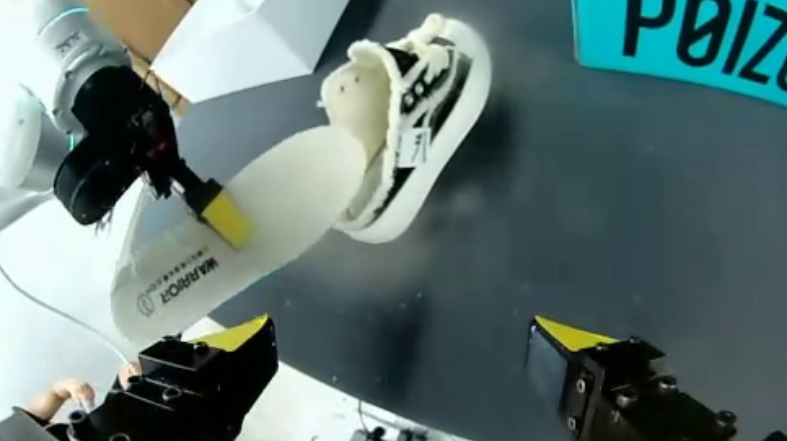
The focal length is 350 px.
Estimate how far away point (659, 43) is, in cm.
23.5
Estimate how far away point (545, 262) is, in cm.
26.3
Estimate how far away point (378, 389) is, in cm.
27.5
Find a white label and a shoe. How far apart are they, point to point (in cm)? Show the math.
White label: at (414, 144), depth ~ 29.0 cm
Shoe: at (411, 95), depth ~ 26.9 cm
Gap across the image ~ 3.7 cm
Depth gap = 29.0 - 26.9 = 2.1 cm
Total distance = sqrt(gap across the image**2 + depth gap**2) = sqrt(3.7**2 + 2.1**2) = 4.3 cm
